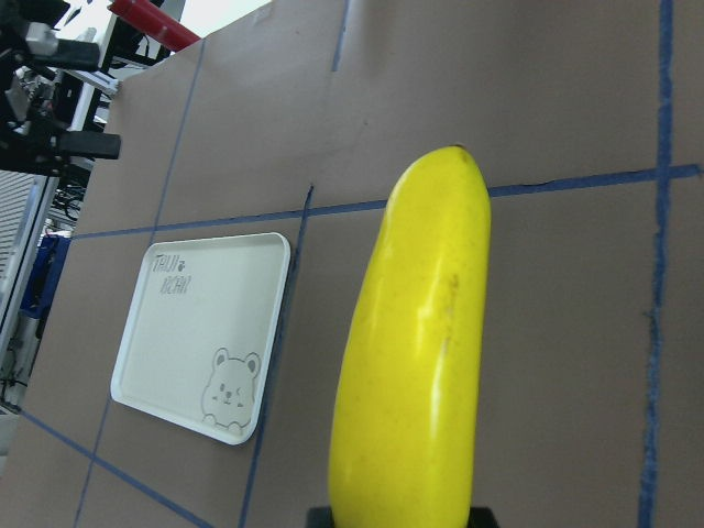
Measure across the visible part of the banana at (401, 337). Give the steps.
True span ≈ 3.6 cm
Edges: (349, 333), (480, 343)
Span in pixels = √((480 − 349)² + (343 − 333)²) = 131 px
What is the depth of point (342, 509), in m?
0.126
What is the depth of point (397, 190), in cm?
16.6
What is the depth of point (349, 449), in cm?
12.8
